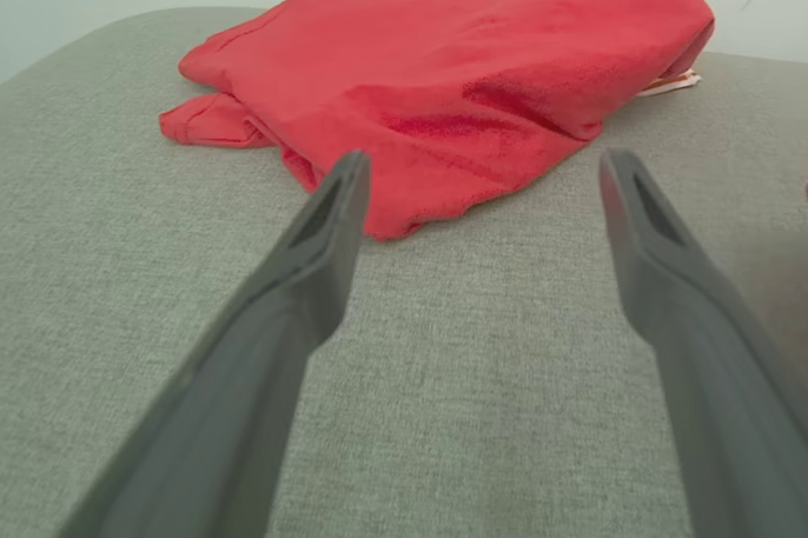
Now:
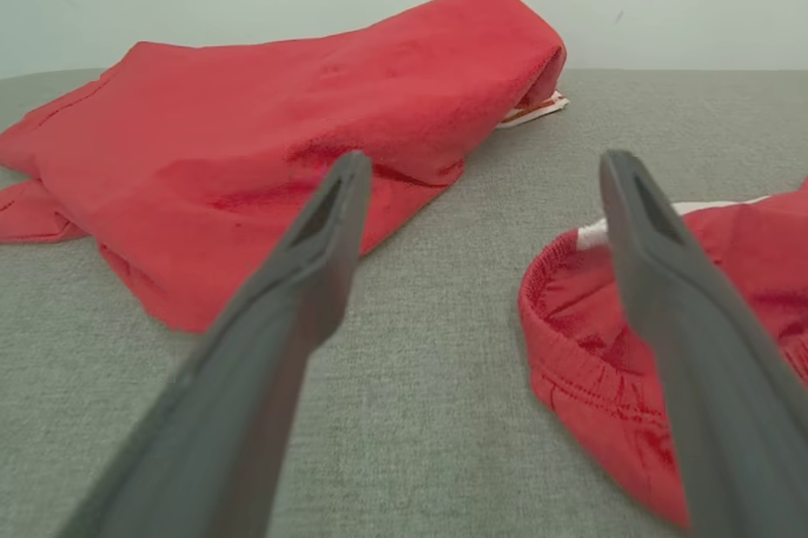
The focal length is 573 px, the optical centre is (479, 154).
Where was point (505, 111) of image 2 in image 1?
[652, 76]
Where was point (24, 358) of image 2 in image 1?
[221, 240]
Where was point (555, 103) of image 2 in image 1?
[688, 78]
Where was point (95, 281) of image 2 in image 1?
[277, 185]
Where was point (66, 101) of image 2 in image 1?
[237, 30]
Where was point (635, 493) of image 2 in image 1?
hidden
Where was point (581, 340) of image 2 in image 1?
hidden
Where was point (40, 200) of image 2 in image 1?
[228, 111]
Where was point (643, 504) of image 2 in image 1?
hidden
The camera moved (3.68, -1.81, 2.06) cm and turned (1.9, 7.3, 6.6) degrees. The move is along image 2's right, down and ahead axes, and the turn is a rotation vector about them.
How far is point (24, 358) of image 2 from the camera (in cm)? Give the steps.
Same point in image 1: (221, 240)
Lens distortion: too large to triangulate
Depth ≈ 21.6 cm
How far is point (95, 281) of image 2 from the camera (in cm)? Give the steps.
Same point in image 1: (277, 185)
Lens distortion: too large to triangulate
Depth ≈ 24.9 cm
